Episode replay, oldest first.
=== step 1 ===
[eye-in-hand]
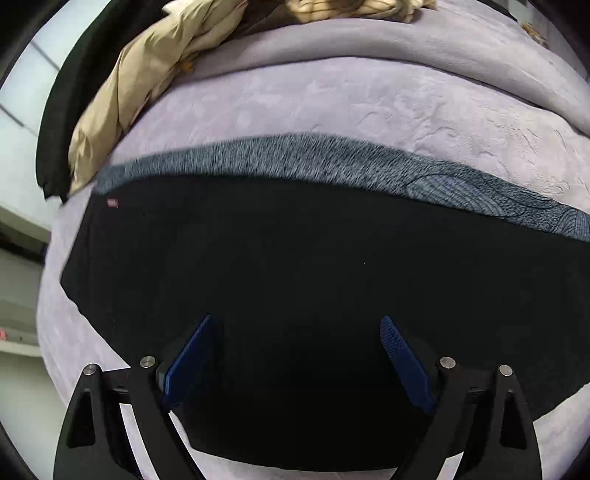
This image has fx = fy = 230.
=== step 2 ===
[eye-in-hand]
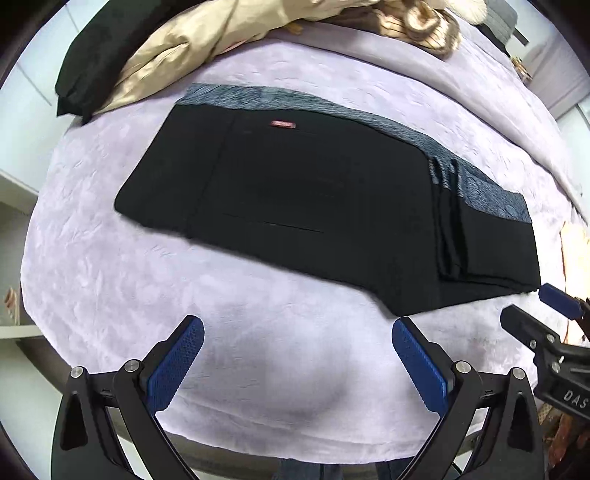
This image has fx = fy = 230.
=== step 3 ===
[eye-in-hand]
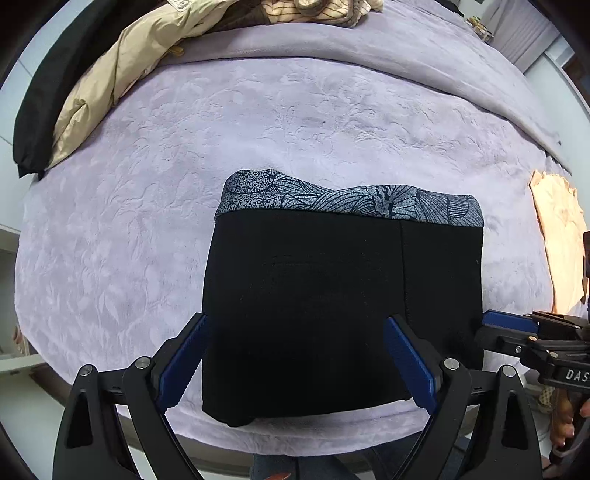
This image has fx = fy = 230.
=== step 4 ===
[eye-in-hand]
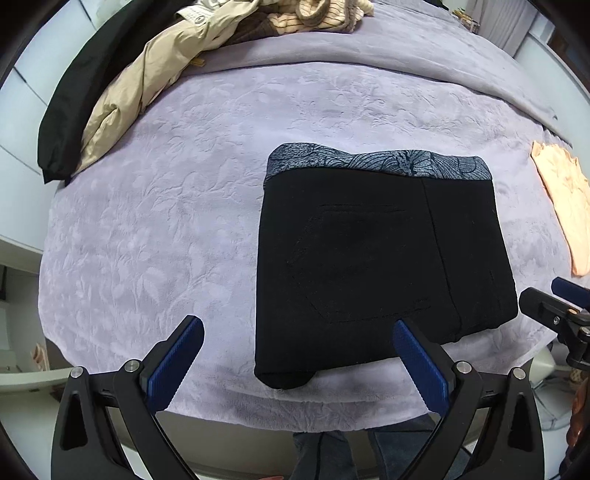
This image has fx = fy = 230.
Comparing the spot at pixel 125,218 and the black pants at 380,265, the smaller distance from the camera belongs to the black pants at 380,265.
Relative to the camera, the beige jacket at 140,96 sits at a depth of 26.7 centimeters.
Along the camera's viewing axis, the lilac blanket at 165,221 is 26.2 centimeters out.
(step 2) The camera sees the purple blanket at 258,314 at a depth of 19.4 centimeters.
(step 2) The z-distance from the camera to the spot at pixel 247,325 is 19.1 centimeters.
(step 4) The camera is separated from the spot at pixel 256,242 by 24.8 centimeters.
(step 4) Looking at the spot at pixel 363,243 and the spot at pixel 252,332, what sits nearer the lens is the spot at pixel 363,243.
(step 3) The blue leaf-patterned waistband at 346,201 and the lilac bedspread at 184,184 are 18.6 centimeters apart.
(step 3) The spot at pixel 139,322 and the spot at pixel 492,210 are 51.5 centimeters apart.
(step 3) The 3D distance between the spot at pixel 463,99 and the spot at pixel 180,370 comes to 55.4 centimeters.
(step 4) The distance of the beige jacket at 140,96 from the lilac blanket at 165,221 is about 26.5 centimeters.
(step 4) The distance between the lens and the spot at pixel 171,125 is 29.2 centimeters.
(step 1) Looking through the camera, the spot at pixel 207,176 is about 15.5 centimeters away.
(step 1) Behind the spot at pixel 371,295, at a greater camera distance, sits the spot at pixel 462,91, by 2.5 centimeters.
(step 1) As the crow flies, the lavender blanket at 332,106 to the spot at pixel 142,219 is 18.5 centimeters.
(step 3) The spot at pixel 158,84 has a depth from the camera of 24.9 centimeters.
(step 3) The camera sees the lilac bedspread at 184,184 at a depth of 23.6 centimeters.
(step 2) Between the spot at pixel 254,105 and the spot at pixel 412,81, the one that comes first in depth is the spot at pixel 254,105.
